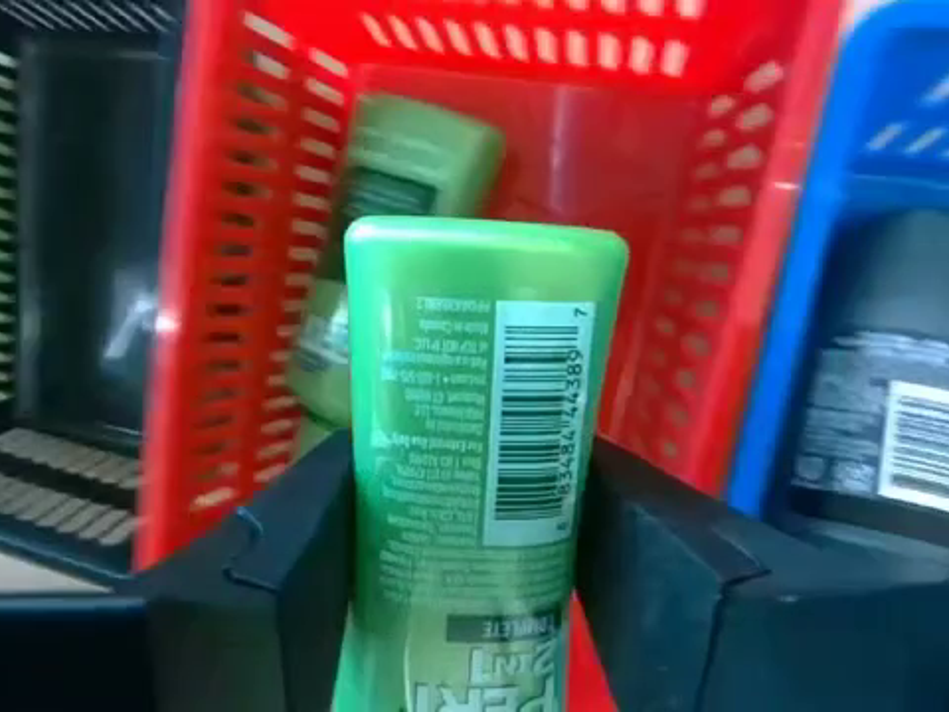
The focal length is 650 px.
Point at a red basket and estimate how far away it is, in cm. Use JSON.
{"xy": [728, 236], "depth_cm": 11.5}
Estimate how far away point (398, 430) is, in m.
0.08
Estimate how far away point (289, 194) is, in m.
0.16
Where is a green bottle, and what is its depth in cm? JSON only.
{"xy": [469, 445], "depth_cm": 7.6}
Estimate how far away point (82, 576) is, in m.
0.16
